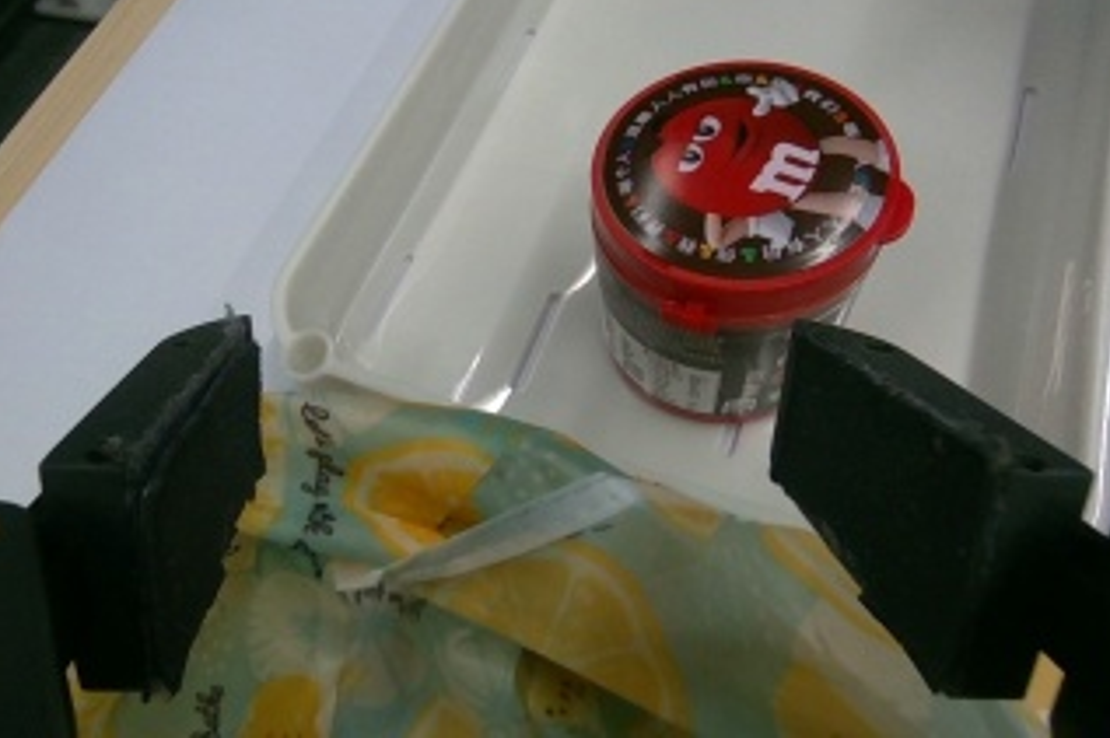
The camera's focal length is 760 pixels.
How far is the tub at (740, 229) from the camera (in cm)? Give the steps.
Actual size ≈ 6.4 cm
Opposite edges: (601, 136), (834, 309)
Apparent size = √((834 − 601)² + (309 − 136)²) = 290 px
Distance from the camera = focal length × actual size / apparent size = 760 × 6.4 / 290 = 16.8 cm
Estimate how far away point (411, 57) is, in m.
0.334
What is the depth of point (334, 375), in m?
0.221
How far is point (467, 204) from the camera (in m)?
0.282
